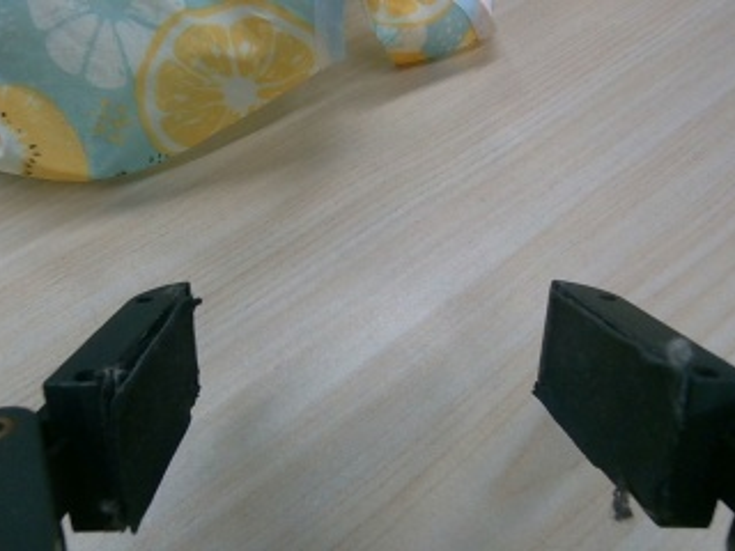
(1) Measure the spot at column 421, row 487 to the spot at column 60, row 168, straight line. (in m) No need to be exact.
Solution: about 0.13 m
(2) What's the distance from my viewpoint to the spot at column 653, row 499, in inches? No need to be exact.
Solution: about 3 in
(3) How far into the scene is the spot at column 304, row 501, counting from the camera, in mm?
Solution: about 108 mm
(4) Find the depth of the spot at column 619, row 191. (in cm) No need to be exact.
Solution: about 16 cm
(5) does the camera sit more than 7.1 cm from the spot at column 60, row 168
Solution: yes
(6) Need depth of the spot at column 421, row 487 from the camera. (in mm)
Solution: about 112 mm
